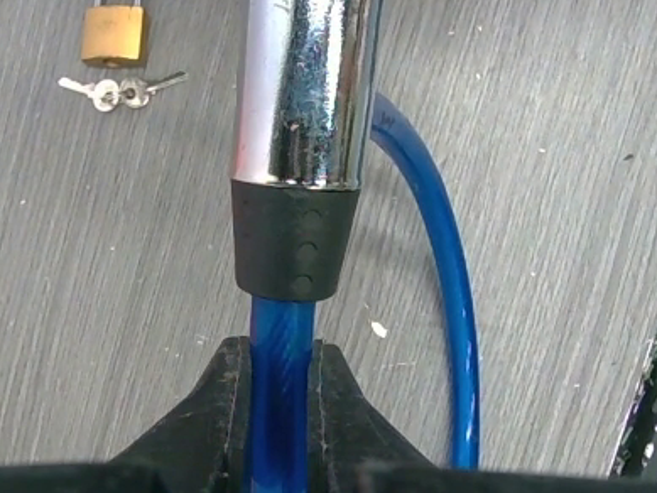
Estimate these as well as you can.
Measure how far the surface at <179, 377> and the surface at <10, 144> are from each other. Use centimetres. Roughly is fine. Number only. 15
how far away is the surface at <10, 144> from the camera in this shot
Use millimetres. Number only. 325
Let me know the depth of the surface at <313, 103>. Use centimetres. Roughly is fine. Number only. 11
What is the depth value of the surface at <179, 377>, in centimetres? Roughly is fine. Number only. 31
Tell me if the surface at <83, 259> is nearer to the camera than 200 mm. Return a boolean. False
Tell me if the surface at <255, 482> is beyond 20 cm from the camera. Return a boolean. False
